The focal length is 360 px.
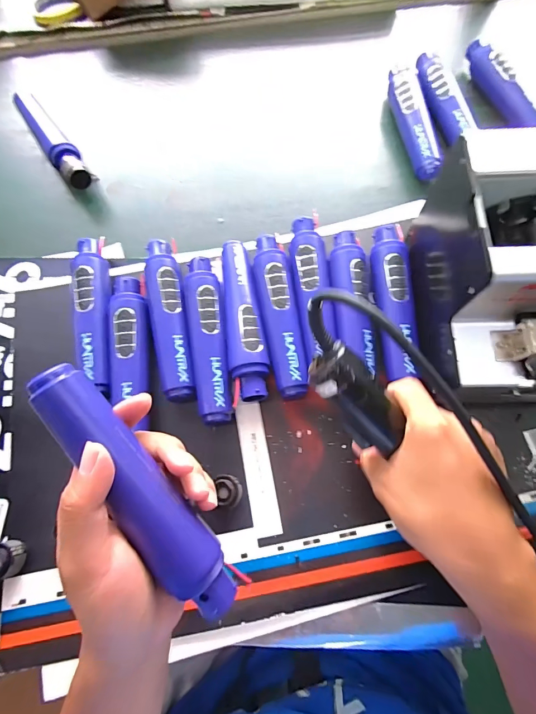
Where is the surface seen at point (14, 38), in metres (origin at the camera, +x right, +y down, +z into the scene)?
(-0.395, -0.495, 0.565)

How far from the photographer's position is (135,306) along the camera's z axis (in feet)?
1.207

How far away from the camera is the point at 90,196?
1.553 feet

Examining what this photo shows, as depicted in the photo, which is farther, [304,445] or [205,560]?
[304,445]

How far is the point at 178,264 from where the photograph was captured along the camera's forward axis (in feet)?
1.288

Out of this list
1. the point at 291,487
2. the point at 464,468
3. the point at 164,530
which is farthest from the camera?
the point at 291,487

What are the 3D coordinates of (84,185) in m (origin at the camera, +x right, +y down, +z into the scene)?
(-0.231, -0.216, 0.456)

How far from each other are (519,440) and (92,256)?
0.467 metres

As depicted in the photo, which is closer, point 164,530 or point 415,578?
point 164,530

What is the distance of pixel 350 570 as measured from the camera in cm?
30.6

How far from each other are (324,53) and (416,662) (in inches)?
33.55

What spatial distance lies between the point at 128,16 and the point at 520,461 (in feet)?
2.635

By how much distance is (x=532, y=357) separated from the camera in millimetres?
268

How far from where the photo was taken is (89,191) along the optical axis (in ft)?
1.557

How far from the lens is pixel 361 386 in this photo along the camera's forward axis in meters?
0.255

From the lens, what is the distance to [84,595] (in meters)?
0.183

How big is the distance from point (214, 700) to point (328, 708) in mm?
153

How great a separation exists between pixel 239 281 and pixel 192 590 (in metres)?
0.267

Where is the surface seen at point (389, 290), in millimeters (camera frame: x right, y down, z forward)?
(120, -66, 357)

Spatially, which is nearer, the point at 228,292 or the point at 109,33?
the point at 228,292

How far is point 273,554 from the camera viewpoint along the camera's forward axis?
317 mm

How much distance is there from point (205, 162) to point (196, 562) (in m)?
0.472

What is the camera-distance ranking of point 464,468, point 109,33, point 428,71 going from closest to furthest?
point 464,468
point 428,71
point 109,33
